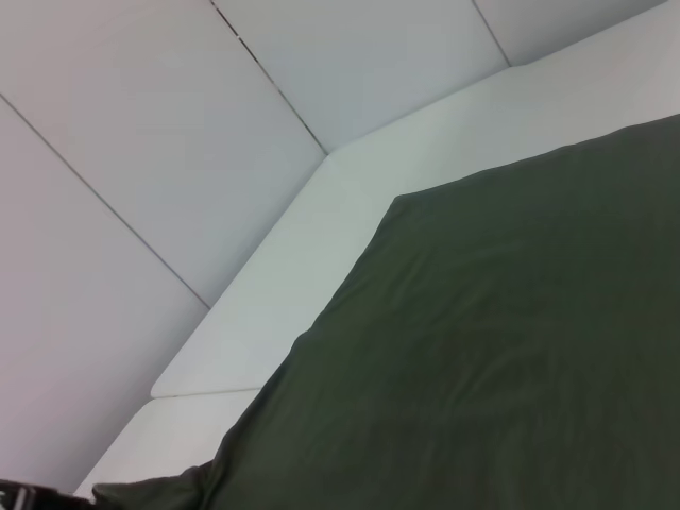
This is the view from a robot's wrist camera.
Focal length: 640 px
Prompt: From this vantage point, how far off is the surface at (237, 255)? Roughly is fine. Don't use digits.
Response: One hundred five centimetres

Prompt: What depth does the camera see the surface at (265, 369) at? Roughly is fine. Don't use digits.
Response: Seventy-one centimetres

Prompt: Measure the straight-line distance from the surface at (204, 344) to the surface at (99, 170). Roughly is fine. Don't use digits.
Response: Twenty-nine centimetres

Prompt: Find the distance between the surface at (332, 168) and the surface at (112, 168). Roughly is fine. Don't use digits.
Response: Thirty-seven centimetres

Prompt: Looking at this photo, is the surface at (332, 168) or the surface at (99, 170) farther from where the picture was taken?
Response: The surface at (332, 168)

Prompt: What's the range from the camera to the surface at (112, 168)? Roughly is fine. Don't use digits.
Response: Ninety-four centimetres

